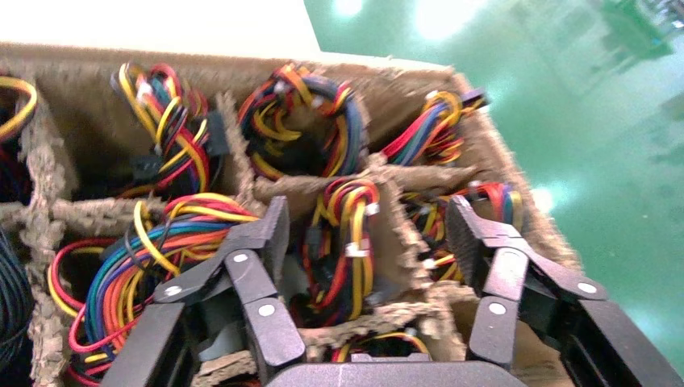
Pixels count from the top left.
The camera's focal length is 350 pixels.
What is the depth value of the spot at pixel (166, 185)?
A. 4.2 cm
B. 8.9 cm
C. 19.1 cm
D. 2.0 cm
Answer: C
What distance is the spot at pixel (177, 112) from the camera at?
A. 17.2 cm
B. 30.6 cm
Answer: A
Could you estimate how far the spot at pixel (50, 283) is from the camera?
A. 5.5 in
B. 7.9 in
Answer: A
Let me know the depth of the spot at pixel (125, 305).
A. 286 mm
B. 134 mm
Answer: B
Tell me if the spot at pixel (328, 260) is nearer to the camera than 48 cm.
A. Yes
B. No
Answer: A
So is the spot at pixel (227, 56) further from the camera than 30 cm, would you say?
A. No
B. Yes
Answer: A
